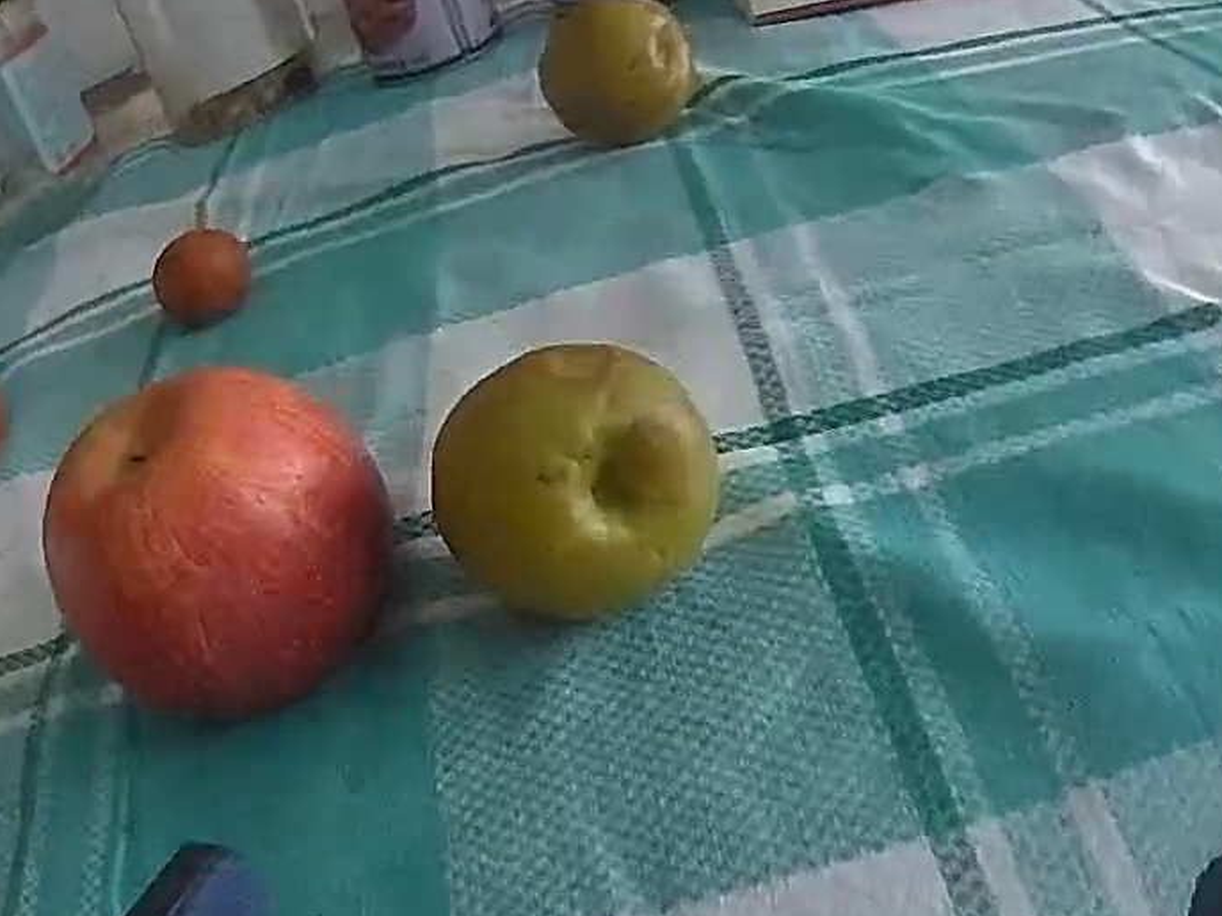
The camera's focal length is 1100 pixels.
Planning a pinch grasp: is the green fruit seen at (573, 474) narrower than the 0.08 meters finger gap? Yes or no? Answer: Yes
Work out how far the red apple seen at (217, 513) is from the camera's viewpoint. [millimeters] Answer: 164 millimeters or so.
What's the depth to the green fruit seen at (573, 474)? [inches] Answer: It's roughly 6.7 inches from the lens.
